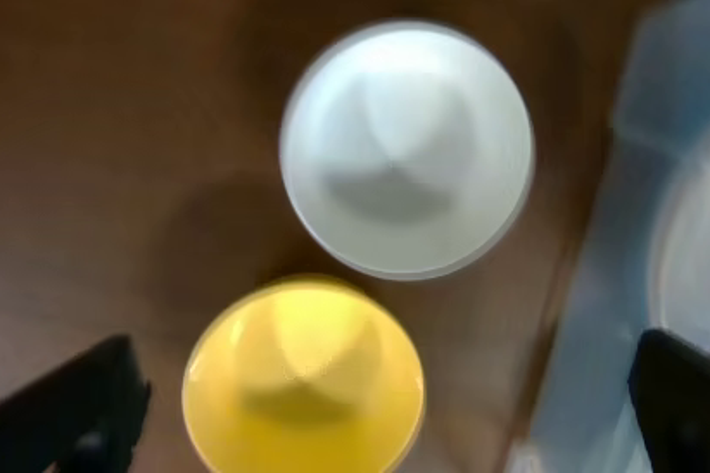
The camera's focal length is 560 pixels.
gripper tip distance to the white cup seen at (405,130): 223 millimeters
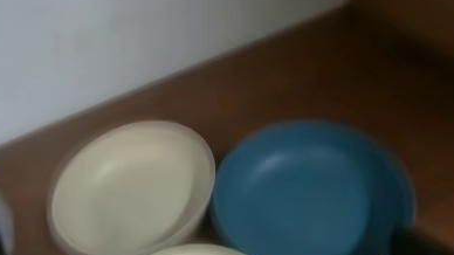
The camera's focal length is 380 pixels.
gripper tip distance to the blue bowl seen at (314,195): 380 millimeters
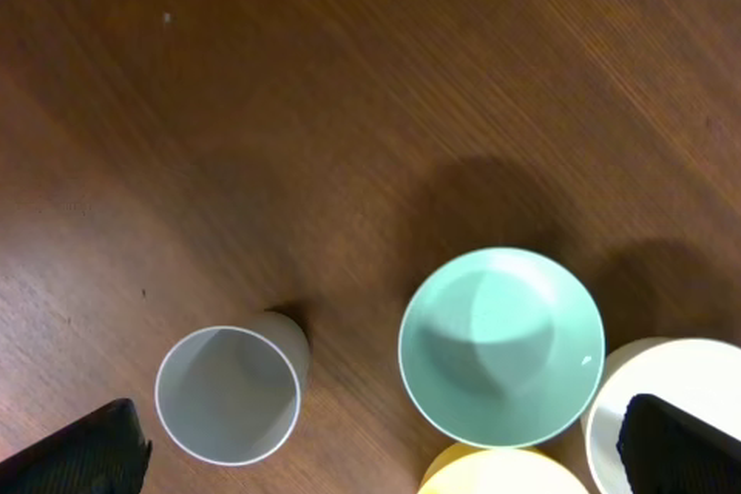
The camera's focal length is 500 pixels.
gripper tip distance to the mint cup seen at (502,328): 257 millimeters
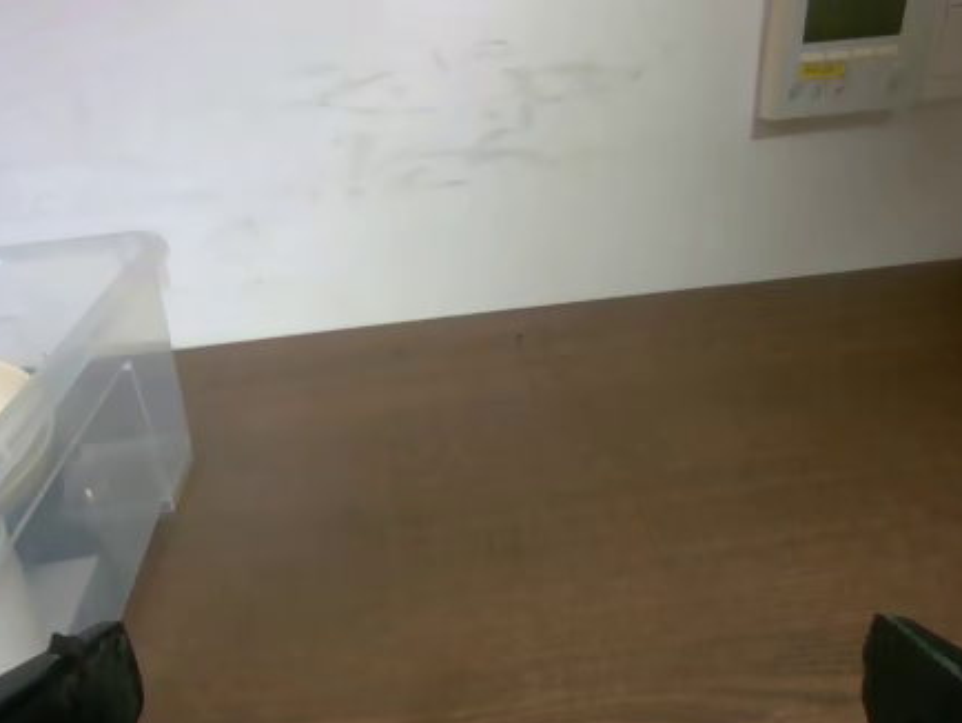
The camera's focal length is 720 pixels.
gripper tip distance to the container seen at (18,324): 432 millimeters
